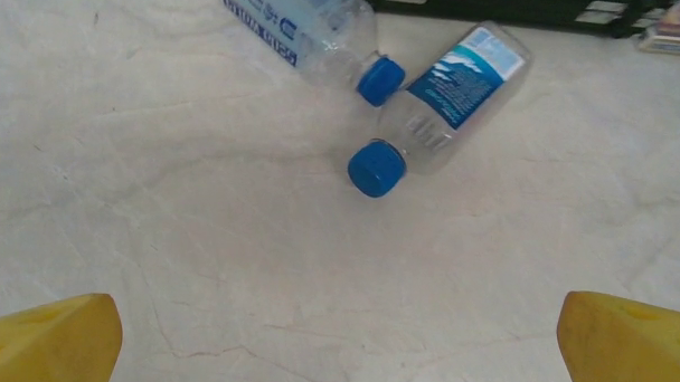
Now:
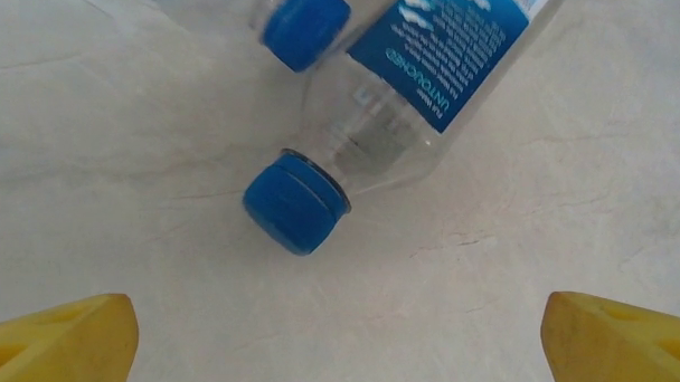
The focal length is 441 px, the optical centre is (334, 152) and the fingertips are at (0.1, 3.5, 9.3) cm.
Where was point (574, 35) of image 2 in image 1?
[544, 99]
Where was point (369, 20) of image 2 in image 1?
[416, 77]
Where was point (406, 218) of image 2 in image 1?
[436, 196]
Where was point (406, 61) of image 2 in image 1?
[436, 95]
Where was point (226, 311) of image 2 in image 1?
[330, 237]
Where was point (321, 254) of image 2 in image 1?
[386, 211]
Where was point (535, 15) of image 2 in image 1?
[507, 77]
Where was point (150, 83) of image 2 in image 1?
[289, 111]
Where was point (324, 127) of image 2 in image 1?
[393, 128]
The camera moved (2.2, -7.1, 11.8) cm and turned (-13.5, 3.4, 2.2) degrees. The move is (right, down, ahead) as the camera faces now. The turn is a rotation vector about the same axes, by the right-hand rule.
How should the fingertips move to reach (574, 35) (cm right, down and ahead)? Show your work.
In image 1: (544, 99)
Lens distortion: small
Without the rotation = (544, 99) rotated by (13.5, -3.4, -2.2) degrees = (520, -17)
Shift in x = 520 − 574 = -54 px
Pixels from centre = 520 − 334 = 186 px
Depth = (focal length × move right − pixels from centre × move ahead) / shift = (441 × 2.2 − 186 × 11.8) / (-54) = (970.2 − 2194.8) / (-54) = -1224.6 / (-54) = 22.7 cm
Right of the camera = (x − centre x) × depth / focal length = (574 − 334) × 22.7 / 441 = 12.4 cm
Down from the camera = (y − centre y) × depth / focal length = (35 − 152) × 22.7 / 441 = -6.0 cm
From the fingertips = (right, down, depth) − fingertips = (12.4, -6.0, 22.7) − (0.1, 3.5, 9.3) = (12.3, -9.5, 13.4) cm
Would the fingertips close on that exact spot? no
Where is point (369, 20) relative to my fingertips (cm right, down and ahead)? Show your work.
In image 1: (416, 77)
Lens distortion: small
Without the rotation = (416, 77) rotated by (13.5, -3.4, -2.2) degrees = (389, -38)
Shift in y = -38 − 20 = -58 px
Pixels from centre = -38 − 152 = -190 px
Depth = (focal length × move down − pixels from centre × move ahead) / shift = (441 × (-7.1) − (-190) × 11.8) / (-58) = (-3131.1 − (-2242)) / (-58) = -889.1 / (-58) = 15.3 cm
Right of the camera = (x − centre x) × depth / focal length = (369 − 334) × 15.3 / 441 = 1.2 cm
Down from the camera = (y − centre y) × depth / focal length = (20 − 152) × 15.3 / 441 = -4.6 cm
From the fingertips = (right, down, depth) − fingertips = (1.2, -4.6, 15.3) − (0.1, 3.5, 9.3) = (1.1, -8.1, 6.0) cm
Would the fingertips close on that exact spot? no
